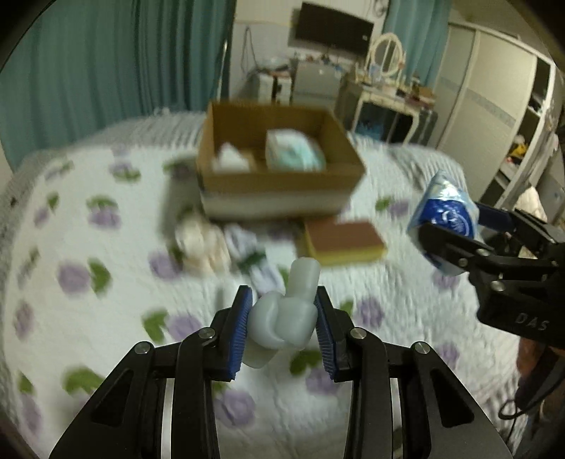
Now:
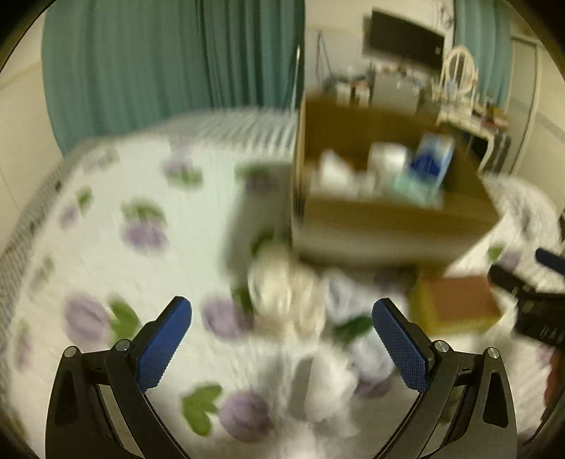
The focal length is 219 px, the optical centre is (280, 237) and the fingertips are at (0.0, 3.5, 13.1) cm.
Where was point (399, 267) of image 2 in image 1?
[288, 218]
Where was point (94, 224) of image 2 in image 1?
[67, 216]
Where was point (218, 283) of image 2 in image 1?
[157, 244]
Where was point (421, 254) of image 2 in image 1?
[306, 207]
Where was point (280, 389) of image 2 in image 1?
[206, 308]
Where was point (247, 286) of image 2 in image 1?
[176, 243]
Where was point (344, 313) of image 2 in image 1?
[242, 252]
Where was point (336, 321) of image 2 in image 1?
[237, 257]
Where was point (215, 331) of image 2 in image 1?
[159, 275]
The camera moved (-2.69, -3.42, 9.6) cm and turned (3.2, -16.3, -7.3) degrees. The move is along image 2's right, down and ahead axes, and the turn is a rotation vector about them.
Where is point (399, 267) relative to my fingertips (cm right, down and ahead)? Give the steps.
Match in image 1: (288, 218)
Lens distortion: too large to triangulate
Depth by eye ~ 19.8 cm
Right of the camera ~ 12.1 cm
Down from the camera ~ 3.0 cm
From the fingertips = (right, down, depth) - fingertips = (12.1, 3.0, 19.8) - (0.0, 3.5, 13.1) = (12.1, -0.5, 6.7) cm
Between the fingers? no
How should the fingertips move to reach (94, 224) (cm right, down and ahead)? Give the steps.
Match in image 1: (67, 216)
Lens distortion: too large to triangulate
Depth by eye ~ 16.7 cm
Right of the camera ~ -19.6 cm
Down from the camera ~ -1.4 cm
From the fingertips = (right, down, depth) - fingertips = (-19.6, -1.4, 16.7) - (0.0, 3.5, 13.1) = (-19.6, -4.9, 3.6) cm
Between the fingers? no
